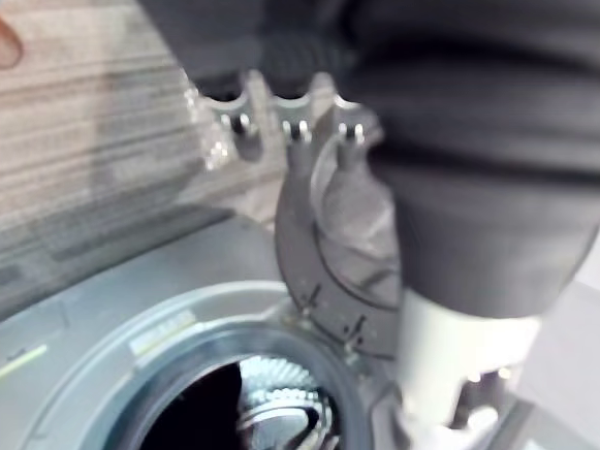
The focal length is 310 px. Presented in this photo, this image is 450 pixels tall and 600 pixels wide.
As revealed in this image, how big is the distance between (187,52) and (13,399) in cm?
56.2

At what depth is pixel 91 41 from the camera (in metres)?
0.50

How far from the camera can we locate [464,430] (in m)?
0.11

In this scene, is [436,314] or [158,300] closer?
[436,314]

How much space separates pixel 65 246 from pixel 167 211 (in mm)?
181

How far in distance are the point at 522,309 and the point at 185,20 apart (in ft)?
0.28

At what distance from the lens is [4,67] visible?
0.45 meters

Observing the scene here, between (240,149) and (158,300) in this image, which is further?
(158,300)

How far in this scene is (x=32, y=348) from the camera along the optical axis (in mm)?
485

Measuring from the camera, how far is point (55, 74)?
19.22 inches

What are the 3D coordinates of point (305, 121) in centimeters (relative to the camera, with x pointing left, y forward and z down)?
(-0.2, 11.3, -3.7)

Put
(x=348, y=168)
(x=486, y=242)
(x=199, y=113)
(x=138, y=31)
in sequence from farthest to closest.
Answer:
(x=199, y=113)
(x=138, y=31)
(x=348, y=168)
(x=486, y=242)

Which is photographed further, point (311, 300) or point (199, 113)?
point (199, 113)

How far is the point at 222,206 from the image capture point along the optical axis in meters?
0.76

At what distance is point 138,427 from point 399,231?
48.2 cm

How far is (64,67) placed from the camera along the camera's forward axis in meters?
0.49

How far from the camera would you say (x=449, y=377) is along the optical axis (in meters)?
0.07

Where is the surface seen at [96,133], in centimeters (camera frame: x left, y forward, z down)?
(33.4, 54.8, -15.0)

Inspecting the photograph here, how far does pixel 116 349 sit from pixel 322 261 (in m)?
0.33

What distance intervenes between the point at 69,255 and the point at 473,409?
0.69 metres

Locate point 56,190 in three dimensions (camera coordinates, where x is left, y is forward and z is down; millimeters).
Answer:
(397, 542, -56)

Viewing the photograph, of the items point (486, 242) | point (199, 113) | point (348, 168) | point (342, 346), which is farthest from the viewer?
point (199, 113)

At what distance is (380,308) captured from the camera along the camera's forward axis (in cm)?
39.8
